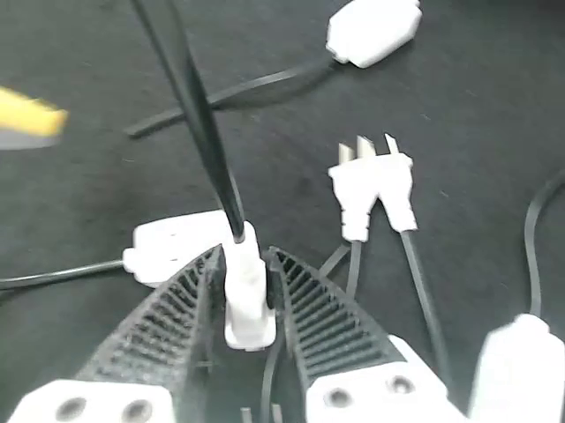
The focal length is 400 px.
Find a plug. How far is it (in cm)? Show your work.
Location: (367, 30)
Endpoints: (327, 33), (414, 33)
Size in the image = 414 - 327 = 87 px
Physical size ≈ 5.3 cm
Distance from the camera = focal length * physical size / size in the image = 400 * 5.3 / 87 = 24.4 cm
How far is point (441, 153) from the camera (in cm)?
22.1
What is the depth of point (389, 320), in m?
0.186
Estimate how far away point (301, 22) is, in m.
0.262
